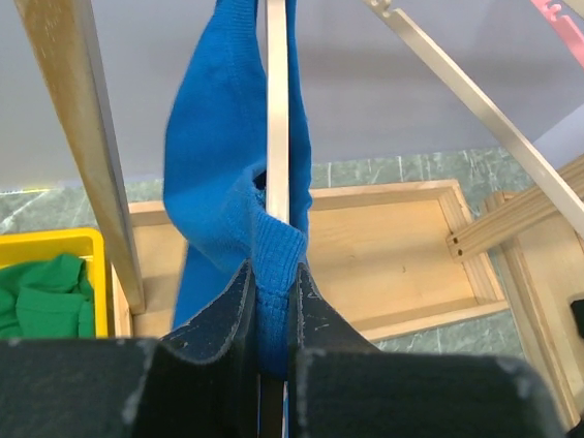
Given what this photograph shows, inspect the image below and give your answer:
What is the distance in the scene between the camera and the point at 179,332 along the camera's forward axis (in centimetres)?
8.2

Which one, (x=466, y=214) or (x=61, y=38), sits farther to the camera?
(x=466, y=214)

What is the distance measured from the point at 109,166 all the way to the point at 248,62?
8.7 cm

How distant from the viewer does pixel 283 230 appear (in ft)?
0.405

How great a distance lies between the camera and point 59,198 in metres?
0.570

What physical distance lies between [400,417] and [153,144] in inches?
22.70

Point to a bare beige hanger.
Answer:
(484, 116)

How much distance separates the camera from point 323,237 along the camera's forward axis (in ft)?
2.128

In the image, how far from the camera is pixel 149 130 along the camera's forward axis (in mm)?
531

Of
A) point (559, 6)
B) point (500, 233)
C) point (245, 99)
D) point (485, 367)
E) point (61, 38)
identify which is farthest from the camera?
point (500, 233)

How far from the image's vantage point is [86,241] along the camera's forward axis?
50.2 cm

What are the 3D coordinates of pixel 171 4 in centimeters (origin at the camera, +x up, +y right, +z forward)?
(20.4, -11.5, 38.3)

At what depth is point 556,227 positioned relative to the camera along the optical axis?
79.8 cm

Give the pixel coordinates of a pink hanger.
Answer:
(577, 47)

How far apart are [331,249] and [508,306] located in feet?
0.964

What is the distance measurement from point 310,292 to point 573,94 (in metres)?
0.862

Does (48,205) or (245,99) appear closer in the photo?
(245,99)

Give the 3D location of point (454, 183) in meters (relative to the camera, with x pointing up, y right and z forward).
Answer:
(0.063, 0.288, 0.713)

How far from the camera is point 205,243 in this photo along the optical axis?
0.197 metres
